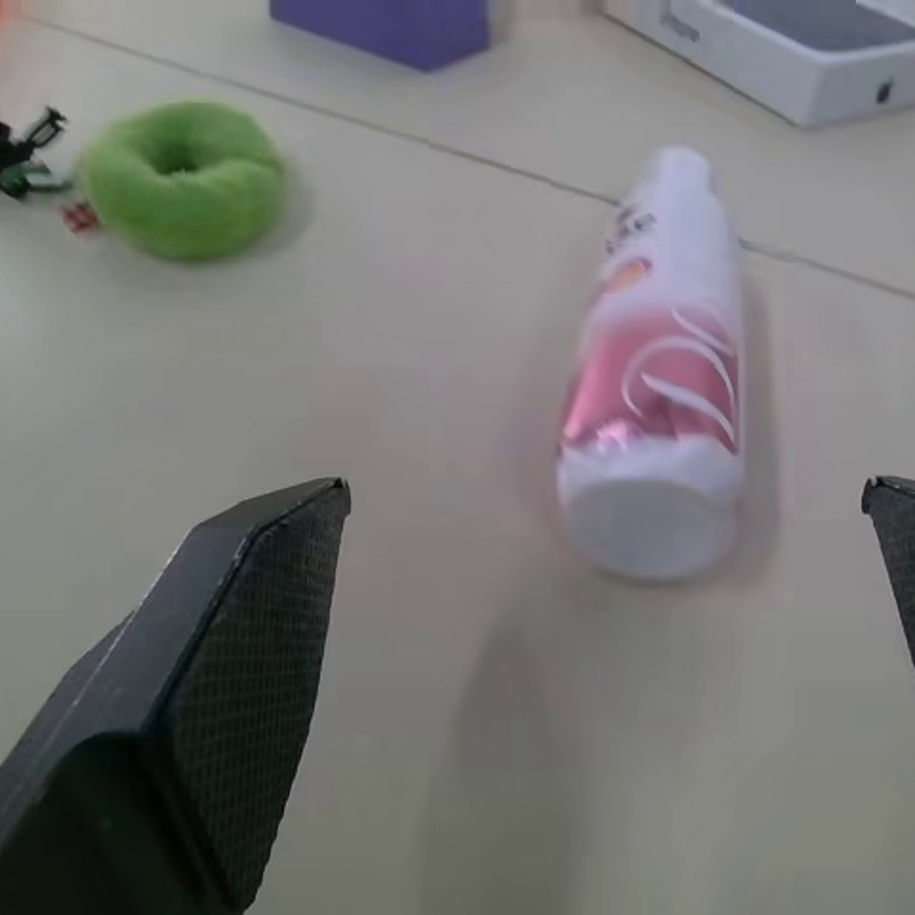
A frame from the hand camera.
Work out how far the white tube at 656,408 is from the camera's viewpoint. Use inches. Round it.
6 in
